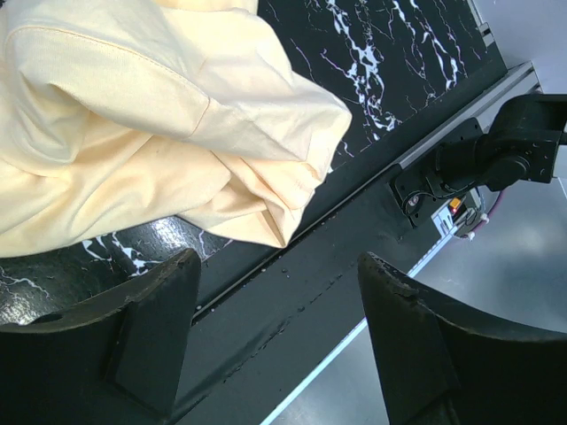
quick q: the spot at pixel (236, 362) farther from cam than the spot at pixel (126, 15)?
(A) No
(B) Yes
(B)
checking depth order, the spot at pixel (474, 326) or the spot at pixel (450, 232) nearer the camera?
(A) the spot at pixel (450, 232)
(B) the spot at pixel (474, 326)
(B)
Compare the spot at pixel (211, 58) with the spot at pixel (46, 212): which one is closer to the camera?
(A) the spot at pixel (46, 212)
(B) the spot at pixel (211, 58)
(A)
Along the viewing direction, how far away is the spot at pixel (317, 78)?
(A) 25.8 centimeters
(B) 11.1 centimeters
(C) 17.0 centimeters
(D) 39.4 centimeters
(D)
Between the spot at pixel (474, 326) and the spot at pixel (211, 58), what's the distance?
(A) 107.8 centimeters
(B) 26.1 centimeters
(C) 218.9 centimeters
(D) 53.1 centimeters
(B)
